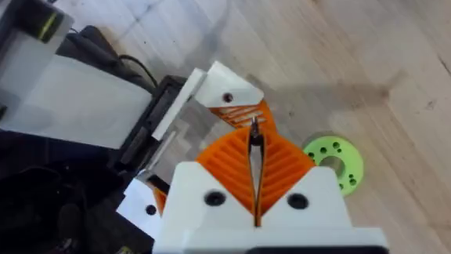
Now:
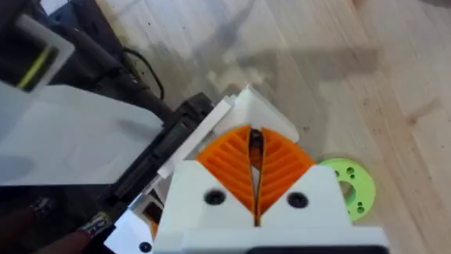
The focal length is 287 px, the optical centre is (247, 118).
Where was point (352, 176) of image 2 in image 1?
[339, 150]
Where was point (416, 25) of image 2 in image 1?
[370, 9]
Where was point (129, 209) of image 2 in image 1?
[135, 179]
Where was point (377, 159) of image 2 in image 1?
[360, 133]
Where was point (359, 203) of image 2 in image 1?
[350, 175]
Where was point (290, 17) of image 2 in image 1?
[261, 19]
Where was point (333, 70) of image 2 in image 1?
[305, 58]
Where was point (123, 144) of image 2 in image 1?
[120, 108]
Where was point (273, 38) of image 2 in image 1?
[250, 39]
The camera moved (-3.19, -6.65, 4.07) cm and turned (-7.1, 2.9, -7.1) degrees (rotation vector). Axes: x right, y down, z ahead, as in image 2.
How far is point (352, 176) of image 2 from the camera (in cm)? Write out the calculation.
In image 1: (339, 150)
Lens distortion: small
Corrected for the turn = (339, 150) rotated by (7.1, -2.9, 7.1) degrees = (320, 124)
Shift in y = 124 − 176 = -52 px
Pixels from centre = 124 − 118 = 6 px
Depth = (focal length × move down − pixels from centre × move ahead) / shift = (287 × (-6.65) − 6 × 4.07) / (-52) = (-1908.55 − 24.42) / (-52) = -1932.97 / (-52) = 37.2 cm
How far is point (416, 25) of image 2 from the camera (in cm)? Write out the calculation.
In image 1: (370, 9)
Lens distortion: small
Corrected for the turn = (370, 9) rotated by (7.1, -2.9, 7.1) degrees = (374, -15)
Shift in x = 374 − 416 = -42 px
Pixels from centre = 374 − 247 = 127 px
Depth = (focal length × move right − pixels from centre × move ahead) / shift = (287 × (-3.19) − 127 × 4.07) / (-42) = (-915.53 − 516.89) / (-42) = -1432.42 / (-42) = 34.1 cm
